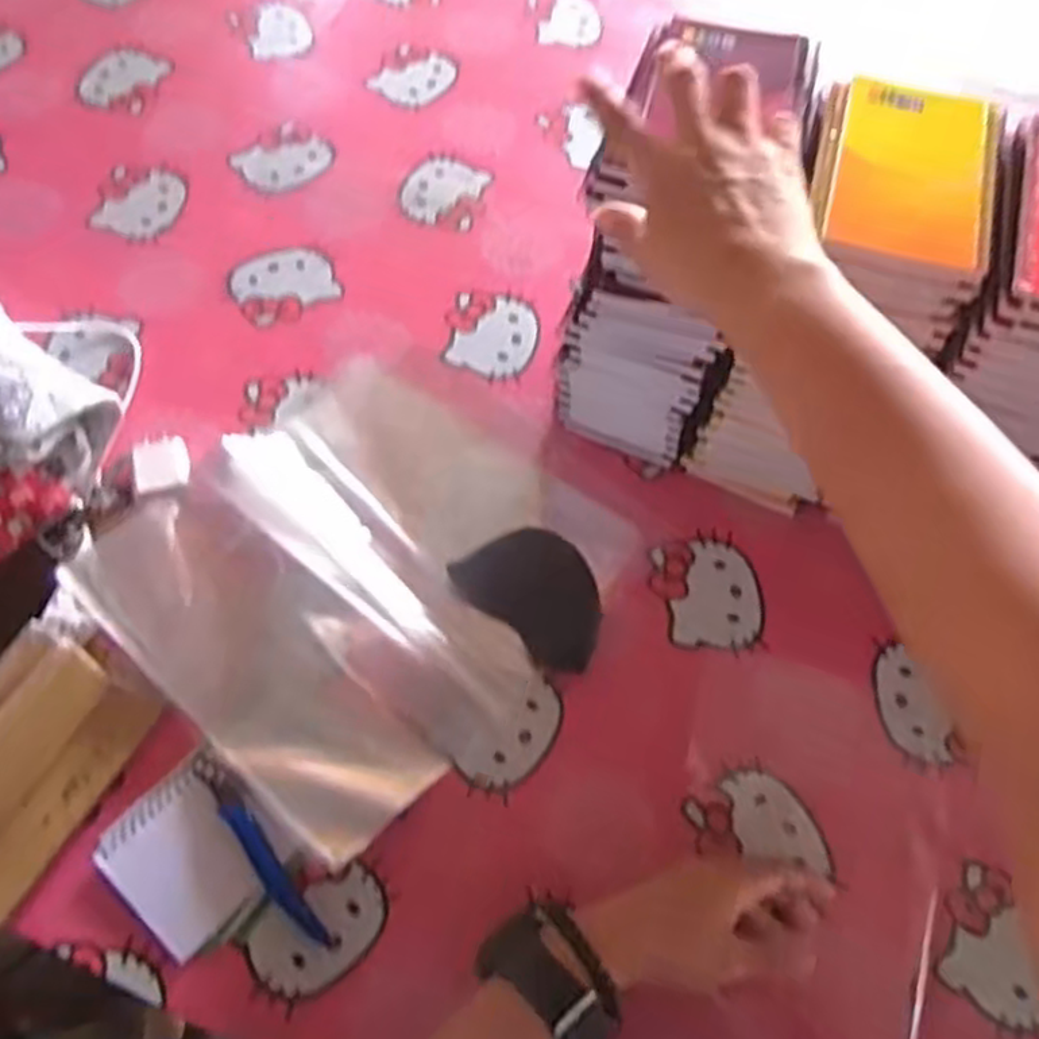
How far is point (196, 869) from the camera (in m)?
0.518
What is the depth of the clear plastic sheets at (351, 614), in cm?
60.5
